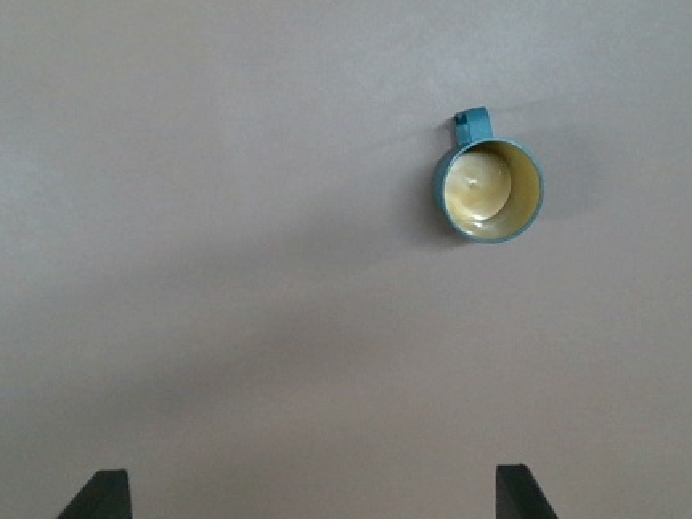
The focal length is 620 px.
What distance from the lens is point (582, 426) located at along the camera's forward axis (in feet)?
2.028

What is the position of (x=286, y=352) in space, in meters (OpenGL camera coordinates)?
(-0.058, -0.091, -0.615)

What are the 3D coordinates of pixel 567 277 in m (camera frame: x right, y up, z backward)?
(0.212, -0.017, -0.590)

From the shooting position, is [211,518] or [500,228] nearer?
[500,228]

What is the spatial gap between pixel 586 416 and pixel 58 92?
59.6cm

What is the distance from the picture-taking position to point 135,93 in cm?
57.3

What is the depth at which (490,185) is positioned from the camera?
57.4 centimetres

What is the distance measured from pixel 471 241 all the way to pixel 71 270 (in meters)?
0.387

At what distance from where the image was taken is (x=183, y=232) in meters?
0.596

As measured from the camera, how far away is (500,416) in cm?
61.9

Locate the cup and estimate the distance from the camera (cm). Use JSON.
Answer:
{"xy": [488, 188], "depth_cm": 57.5}

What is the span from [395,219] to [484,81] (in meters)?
0.149

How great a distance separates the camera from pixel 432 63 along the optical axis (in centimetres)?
55.8

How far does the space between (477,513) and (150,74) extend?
0.539m

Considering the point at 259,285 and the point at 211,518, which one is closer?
the point at 259,285

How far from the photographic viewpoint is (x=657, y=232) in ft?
1.899

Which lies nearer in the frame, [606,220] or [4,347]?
[606,220]

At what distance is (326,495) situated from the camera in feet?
2.108
